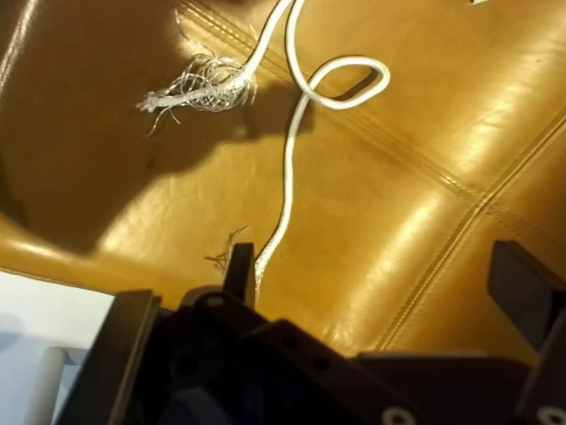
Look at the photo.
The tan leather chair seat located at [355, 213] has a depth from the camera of 15.2 inches.
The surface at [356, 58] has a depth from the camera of 12.7 inches.
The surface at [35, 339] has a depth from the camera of 45.4 inches.
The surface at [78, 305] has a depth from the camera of 45.4 inches.
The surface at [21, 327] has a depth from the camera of 44.4 inches.
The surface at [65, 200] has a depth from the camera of 12.2 inches.
